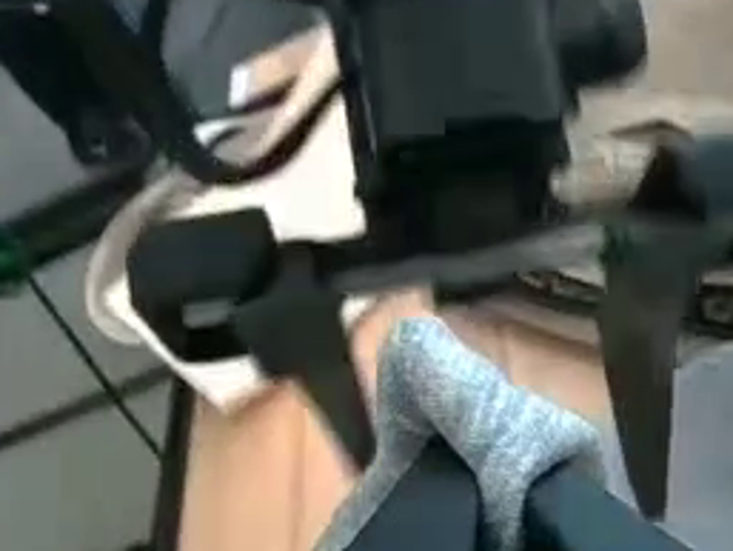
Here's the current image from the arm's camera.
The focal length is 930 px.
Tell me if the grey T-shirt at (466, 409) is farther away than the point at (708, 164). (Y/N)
N
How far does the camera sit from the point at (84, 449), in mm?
It's about 2054 mm away.
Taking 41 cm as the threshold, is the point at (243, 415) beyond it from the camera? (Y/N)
Y
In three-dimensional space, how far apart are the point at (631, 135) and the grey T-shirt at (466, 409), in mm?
431 mm
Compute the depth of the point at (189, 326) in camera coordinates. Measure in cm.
The camera is 26 cm from the point at (189, 326).
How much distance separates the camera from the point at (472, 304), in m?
Somewhere near 0.49 m.
